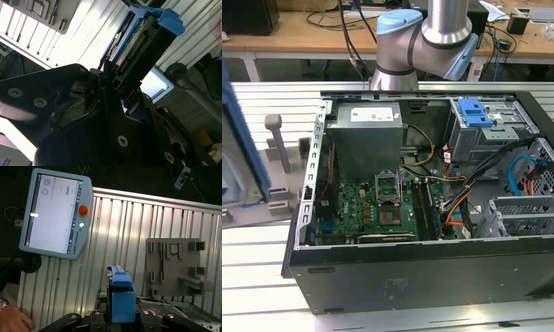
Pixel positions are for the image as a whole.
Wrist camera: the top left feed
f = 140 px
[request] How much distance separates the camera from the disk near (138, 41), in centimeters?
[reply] Approximately 11.6 centimeters
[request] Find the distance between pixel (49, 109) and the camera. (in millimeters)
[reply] Approximately 67 millimeters
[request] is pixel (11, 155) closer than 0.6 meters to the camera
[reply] No
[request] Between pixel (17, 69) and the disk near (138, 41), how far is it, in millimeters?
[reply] Approximately 1673 millimeters
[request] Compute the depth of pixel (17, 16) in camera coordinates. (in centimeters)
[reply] Approximately 45.8 centimeters
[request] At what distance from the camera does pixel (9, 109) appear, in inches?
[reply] Approximately 2.4 inches
